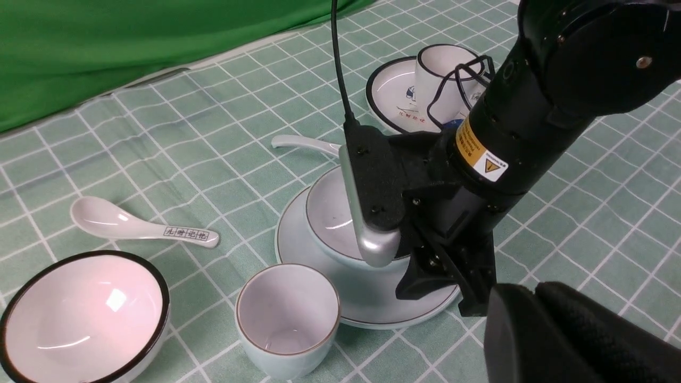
Prompt: distance from camera to the surface at [583, 284] in meters? Return JSON.
Response: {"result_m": 0.462}

Prompt: How much distance separates the camera from the surface at [88, 336] in meters? Return JSON.
Response: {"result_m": 0.364}

Prompt: How far into the scene is the surface at [285, 279], counting from the camera in meters? Return JSON.
Response: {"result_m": 0.364}

Prompt: So is the surface at [535, 28] further from the camera than 0.095 meters, would you say? Return JSON.
Response: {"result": true}

